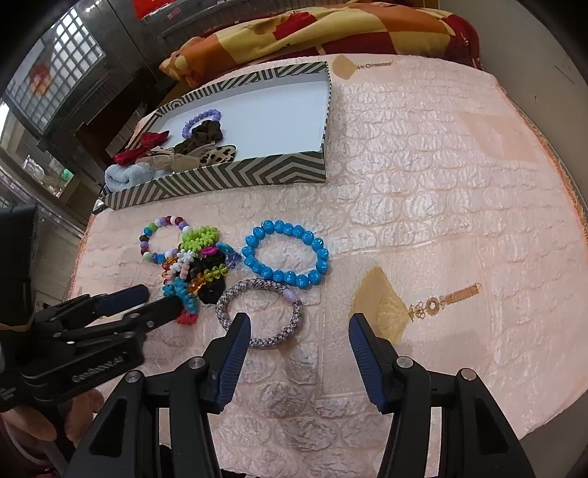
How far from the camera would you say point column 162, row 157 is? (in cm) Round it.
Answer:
~22 centimeters
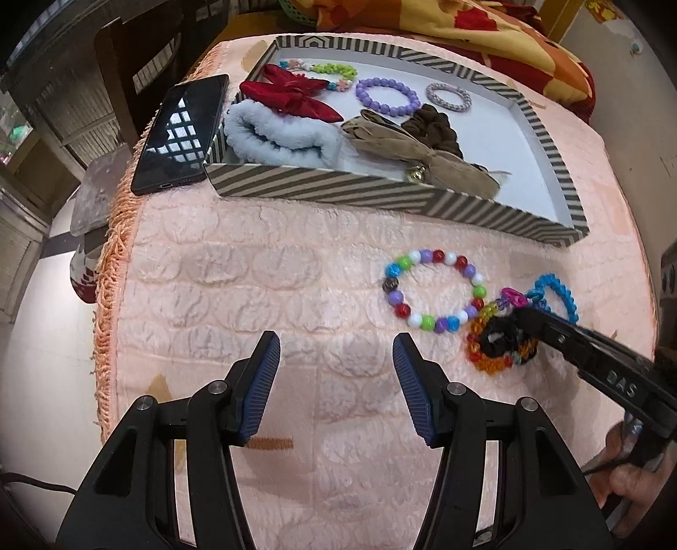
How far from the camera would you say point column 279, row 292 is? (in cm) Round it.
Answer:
~16 centimeters
